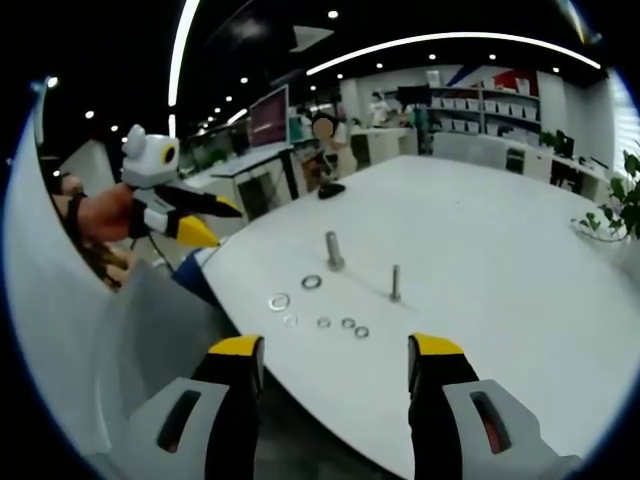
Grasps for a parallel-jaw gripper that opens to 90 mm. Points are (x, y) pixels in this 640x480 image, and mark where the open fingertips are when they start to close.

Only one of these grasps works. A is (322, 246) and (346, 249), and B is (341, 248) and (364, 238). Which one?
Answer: A

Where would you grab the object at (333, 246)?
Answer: [[321, 255], [345, 244]]

